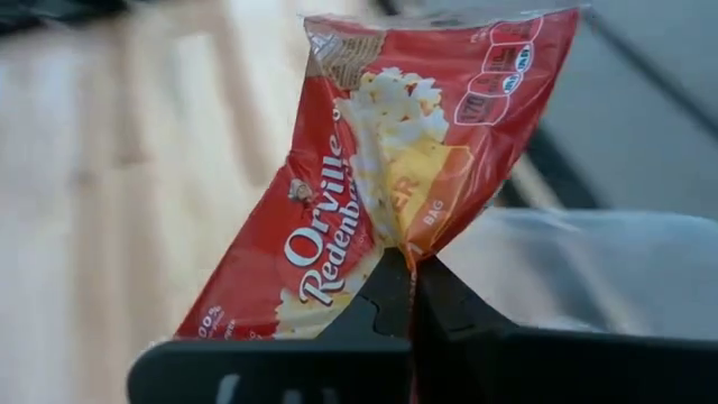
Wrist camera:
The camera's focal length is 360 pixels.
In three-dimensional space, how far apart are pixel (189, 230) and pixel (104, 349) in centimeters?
11.3 cm
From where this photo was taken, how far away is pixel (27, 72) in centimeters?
46.9 cm
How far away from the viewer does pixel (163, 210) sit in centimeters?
34.8 cm
